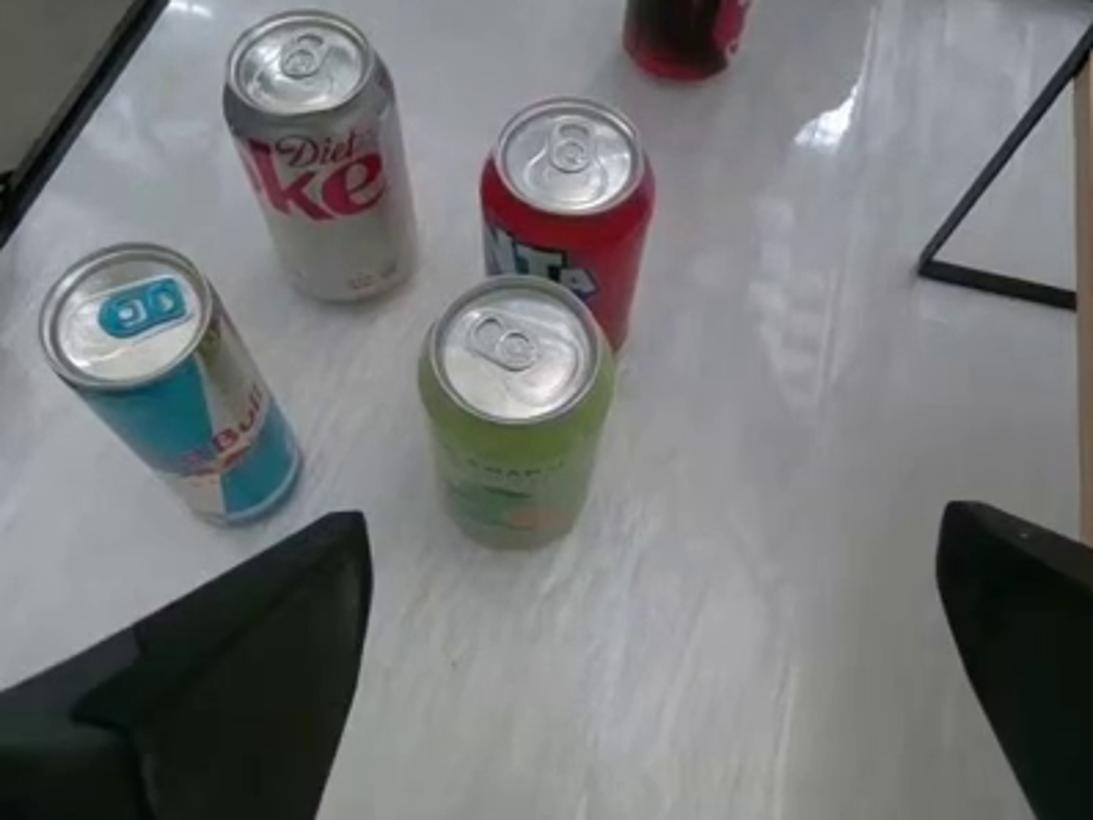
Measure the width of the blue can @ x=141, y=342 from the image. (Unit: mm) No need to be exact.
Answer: 52 millimetres
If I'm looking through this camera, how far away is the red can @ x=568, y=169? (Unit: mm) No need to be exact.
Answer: 318 millimetres
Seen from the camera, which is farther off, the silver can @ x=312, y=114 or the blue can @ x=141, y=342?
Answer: the silver can
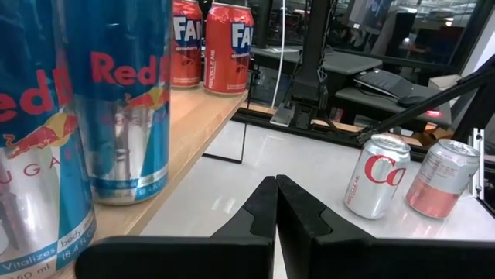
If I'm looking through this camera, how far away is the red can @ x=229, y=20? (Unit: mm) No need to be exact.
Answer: 322 millimetres
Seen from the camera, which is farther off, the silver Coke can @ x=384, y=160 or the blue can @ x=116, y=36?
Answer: the silver Coke can
